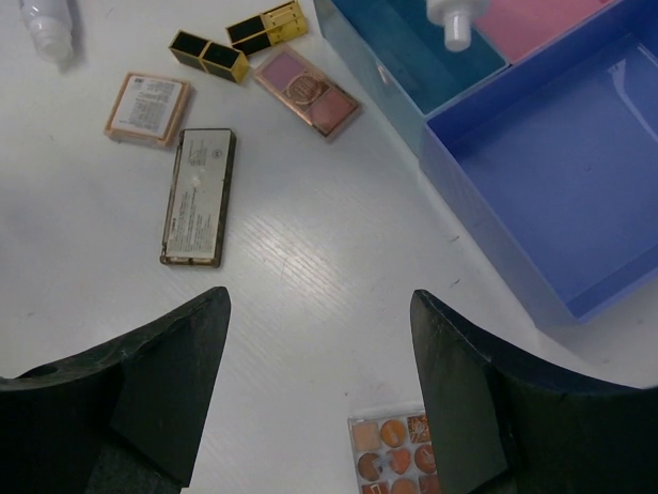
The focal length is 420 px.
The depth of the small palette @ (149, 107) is 40.5 cm.
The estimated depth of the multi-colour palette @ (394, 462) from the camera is 31.0 cm.
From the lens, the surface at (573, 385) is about 6.6 cm away.
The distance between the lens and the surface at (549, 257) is 32.6 cm.
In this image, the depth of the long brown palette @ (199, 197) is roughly 37.4 cm.
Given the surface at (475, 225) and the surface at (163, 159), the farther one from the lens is the surface at (163, 159).
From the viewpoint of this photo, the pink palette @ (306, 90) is 38.8 cm away.
